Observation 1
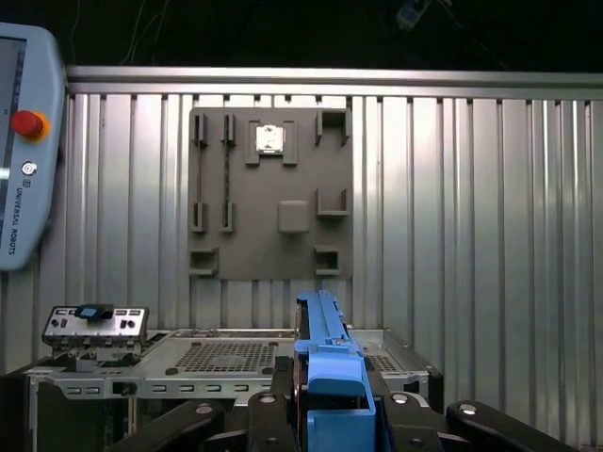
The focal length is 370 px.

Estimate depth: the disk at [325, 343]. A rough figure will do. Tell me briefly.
Roughly 15 cm.
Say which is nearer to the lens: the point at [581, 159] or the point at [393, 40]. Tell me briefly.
The point at [581, 159] is nearer.
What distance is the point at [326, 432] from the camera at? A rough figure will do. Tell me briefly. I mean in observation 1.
Approximately 11 cm.
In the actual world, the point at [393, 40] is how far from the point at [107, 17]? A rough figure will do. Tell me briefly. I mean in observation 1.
approx 104 cm
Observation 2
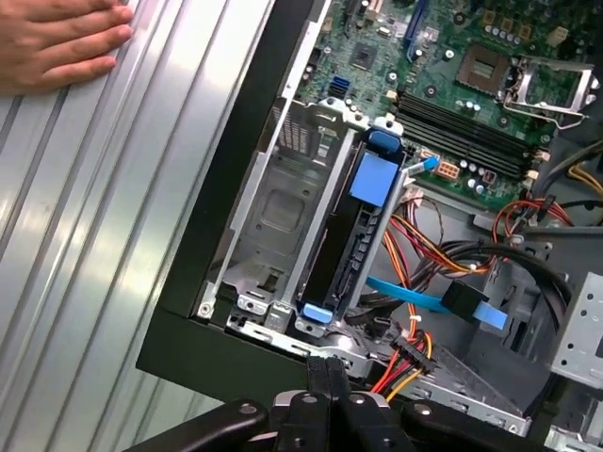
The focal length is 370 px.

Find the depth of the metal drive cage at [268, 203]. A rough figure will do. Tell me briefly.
Roughly 37 cm.
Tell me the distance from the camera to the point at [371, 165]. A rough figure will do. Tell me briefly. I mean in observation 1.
Roughly 48 cm.
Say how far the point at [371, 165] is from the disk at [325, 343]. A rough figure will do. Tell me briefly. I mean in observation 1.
They're about 37 cm apart.
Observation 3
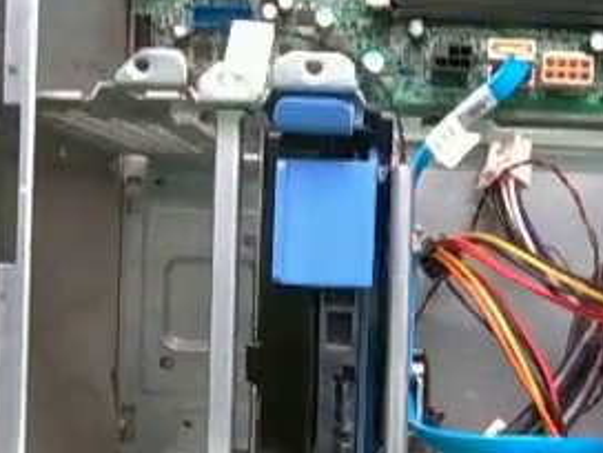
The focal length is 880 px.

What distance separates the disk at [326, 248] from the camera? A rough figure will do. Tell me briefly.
It's about 19 cm away.
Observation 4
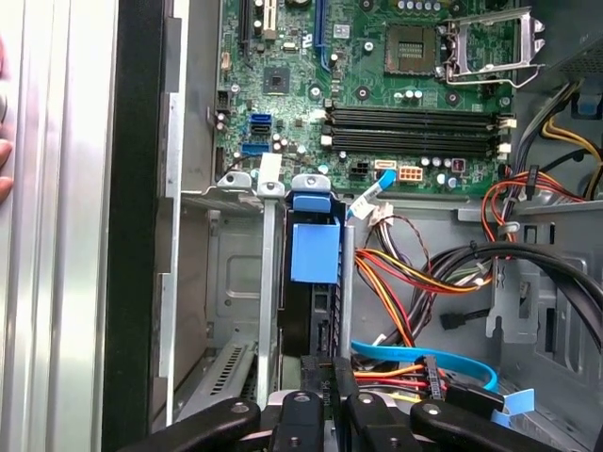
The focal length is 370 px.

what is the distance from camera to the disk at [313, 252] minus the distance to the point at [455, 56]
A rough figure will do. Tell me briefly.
-13 cm, approximately.
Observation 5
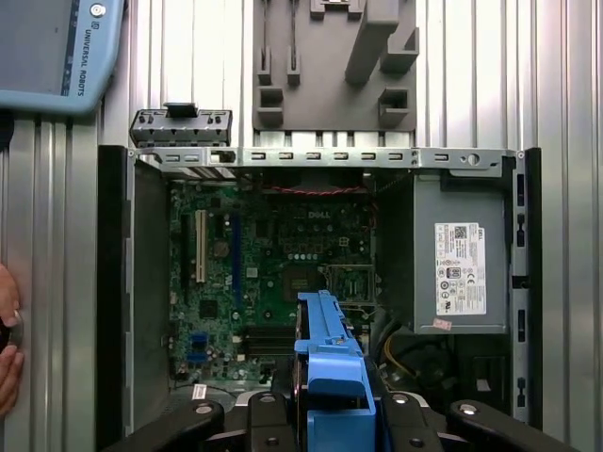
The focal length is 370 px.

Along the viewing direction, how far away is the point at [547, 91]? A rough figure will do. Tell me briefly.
The depth is 48 cm.
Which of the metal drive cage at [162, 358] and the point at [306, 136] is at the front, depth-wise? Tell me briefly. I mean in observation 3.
The point at [306, 136] is nearer the lens.
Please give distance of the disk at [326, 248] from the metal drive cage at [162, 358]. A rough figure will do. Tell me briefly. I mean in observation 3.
About 18 cm apart.
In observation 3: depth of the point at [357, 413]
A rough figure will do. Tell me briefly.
Close to 19 cm.
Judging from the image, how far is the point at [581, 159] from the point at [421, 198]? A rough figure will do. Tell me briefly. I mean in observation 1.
It's about 23 cm.
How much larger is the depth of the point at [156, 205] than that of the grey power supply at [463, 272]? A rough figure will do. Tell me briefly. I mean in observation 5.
About 9 cm further away.
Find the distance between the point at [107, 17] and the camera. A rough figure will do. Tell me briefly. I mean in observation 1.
It's about 133 cm away.
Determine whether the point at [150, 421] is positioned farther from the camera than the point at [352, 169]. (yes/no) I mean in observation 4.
No.
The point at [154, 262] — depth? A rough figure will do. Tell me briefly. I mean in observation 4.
I'd estimate 15 cm.
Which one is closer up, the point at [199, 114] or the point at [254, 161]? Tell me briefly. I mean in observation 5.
The point at [254, 161] is the nearer one.
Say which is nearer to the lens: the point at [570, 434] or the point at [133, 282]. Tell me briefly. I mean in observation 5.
I'd say the point at [133, 282].
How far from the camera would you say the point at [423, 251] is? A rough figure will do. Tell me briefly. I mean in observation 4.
Approximately 32 cm.
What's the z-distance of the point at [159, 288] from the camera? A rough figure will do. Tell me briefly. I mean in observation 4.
I'd say 16 cm.
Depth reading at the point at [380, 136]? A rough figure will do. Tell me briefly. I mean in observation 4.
30 cm or so.
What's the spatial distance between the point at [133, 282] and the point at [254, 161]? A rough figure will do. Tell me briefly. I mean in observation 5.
Just about 14 cm.
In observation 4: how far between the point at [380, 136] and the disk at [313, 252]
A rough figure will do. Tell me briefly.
Approximately 17 cm.
